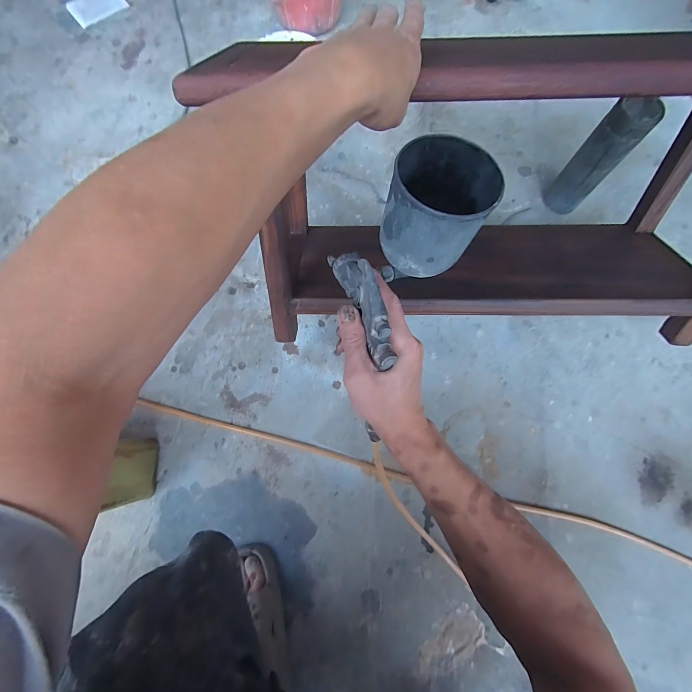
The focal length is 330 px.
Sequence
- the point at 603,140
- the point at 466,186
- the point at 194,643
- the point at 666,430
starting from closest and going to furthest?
the point at 194,643, the point at 466,186, the point at 603,140, the point at 666,430

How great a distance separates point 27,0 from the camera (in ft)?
2.758

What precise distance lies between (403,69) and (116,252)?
0.756 ft

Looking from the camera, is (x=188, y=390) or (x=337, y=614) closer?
(x=337, y=614)

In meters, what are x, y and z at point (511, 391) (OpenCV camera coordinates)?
(0.306, 0.083, 0.604)

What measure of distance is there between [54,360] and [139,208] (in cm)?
7.0

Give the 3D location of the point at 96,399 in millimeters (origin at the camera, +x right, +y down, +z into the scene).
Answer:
(-109, 23, 143)

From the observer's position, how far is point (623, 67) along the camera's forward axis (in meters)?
0.274

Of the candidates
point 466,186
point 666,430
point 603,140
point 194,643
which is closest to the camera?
point 194,643

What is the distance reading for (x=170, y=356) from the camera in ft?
2.106

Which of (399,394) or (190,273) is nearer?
(190,273)

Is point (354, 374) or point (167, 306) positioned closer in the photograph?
point (167, 306)

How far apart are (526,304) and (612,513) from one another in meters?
0.392

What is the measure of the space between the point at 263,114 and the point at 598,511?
0.715 metres

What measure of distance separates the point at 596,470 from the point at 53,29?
1.559 meters

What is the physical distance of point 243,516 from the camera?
57.3 cm

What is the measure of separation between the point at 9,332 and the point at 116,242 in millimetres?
49

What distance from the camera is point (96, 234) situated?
0.130 m

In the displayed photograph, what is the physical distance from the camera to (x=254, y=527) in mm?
570

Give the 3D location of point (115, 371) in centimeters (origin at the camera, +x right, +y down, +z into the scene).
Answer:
(-10.6, 1.2, 15.0)

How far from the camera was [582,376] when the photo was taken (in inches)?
23.83

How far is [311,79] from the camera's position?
183mm

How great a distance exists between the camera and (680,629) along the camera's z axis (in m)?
0.512
